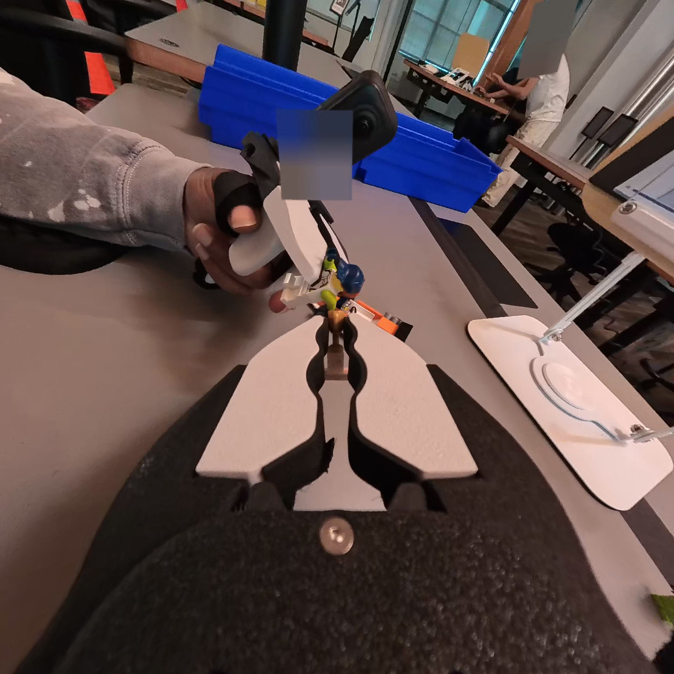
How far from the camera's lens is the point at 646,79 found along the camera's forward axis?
3497 millimetres

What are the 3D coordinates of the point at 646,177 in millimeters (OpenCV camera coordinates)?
(290, -150, 265)

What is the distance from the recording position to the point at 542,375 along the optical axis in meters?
0.33

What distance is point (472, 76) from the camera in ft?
8.36

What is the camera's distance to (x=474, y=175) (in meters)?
0.58

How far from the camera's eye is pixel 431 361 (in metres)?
0.30

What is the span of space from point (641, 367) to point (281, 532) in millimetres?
2886

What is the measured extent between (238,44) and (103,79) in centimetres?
126.5

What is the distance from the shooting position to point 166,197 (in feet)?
0.75

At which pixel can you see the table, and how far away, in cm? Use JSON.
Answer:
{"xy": [109, 364], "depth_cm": 19.9}

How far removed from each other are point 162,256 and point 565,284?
255.5 centimetres

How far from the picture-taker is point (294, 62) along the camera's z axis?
727 millimetres

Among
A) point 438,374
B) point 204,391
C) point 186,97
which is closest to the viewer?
point 438,374

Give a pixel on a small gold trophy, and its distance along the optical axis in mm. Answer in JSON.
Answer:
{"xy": [336, 321], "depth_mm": 130}

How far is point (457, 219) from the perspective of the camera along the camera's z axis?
0.62 meters

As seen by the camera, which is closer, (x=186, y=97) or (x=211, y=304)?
(x=211, y=304)

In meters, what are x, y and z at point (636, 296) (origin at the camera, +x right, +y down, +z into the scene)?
(3.031, -0.410, 2.858)

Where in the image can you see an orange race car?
(379,319)

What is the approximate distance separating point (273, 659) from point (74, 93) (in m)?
1.04

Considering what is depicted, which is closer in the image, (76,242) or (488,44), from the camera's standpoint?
(76,242)
